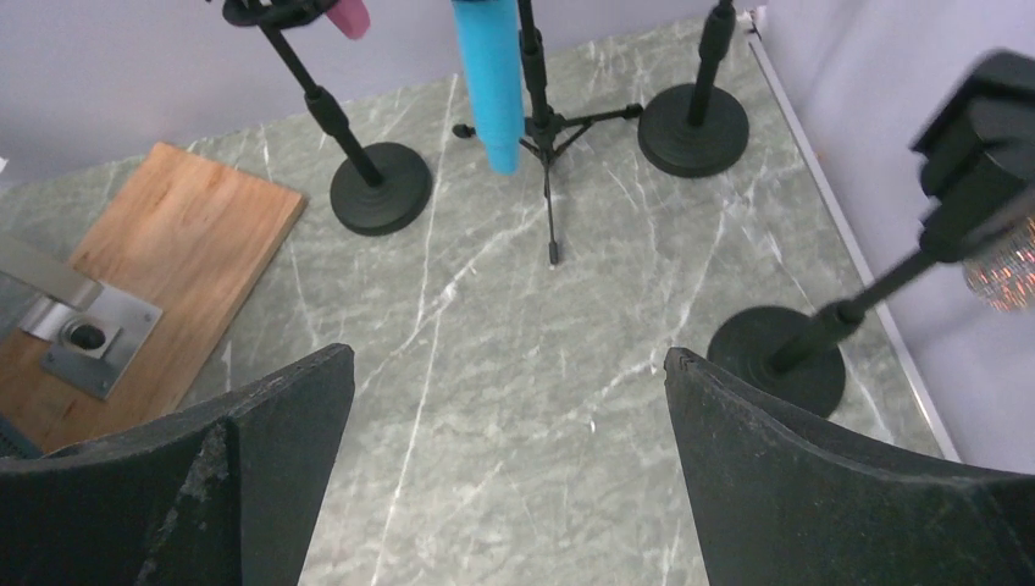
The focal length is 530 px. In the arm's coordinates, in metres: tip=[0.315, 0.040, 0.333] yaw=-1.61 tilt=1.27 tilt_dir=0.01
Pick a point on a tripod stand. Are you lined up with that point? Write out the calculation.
Tripod stand: at (544, 125)
Going straight down, the gripper lands at: (582, 459)
Gap right in the image: about -0.019 m
Gap up in the image: about 0.287 m
Image right, in the arm's axes = (cos(yaw), sin(yaw)) = (cos(-1.61), sin(-1.61)) = (-0.039, -0.999)
Image up, in the arm's axes = (-sin(yaw), cos(yaw)) = (0.999, -0.039)
Move = gap right * image right + gap up * image up = -0.019 * (-0.039, -0.999) + 0.287 * (0.999, -0.039) = (0.287, 0.008) m
Goal = tip + move = (0.315, 0.040) + (0.287, 0.008) = (0.602, 0.048) m
Distance to move = sqrt(0.287^2 + 0.008^2) = 0.287 m
Lined up (within 0.02 m)? 0.287 >= 0.02, so no
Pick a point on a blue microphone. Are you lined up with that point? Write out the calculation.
Blue microphone: at (501, 109)
Going straight down, the gripper lands at: (582, 459)
Gap right in the image: about -0.027 m
Gap up in the image: about 0.181 m
Image right, in the arm's axes = (cos(yaw), sin(yaw)) = (cos(-1.61), sin(-1.61)) = (-0.039, -0.999)
Image up, in the arm's axes = (-sin(yaw), cos(yaw)) = (0.999, -0.039)
Move = gap right * image right + gap up * image up = -0.027 * (-0.039, -0.999) + 0.181 * (0.999, -0.039) = (0.182, 0.020) m
Goal = tip + move = (0.315, 0.040) + (0.182, 0.020) = (0.497, 0.060) m
Distance to move = sqrt(0.182^2 + 0.020^2) = 0.183 m
Lined up (within 0.02 m)? 0.183 >= 0.02, so no
